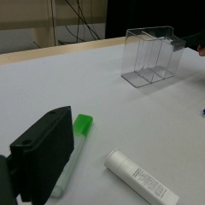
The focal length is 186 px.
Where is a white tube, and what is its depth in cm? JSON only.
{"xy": [141, 177], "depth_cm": 20.2}
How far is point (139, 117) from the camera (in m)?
0.313
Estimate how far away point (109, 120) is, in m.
0.298
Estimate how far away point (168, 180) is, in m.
0.227
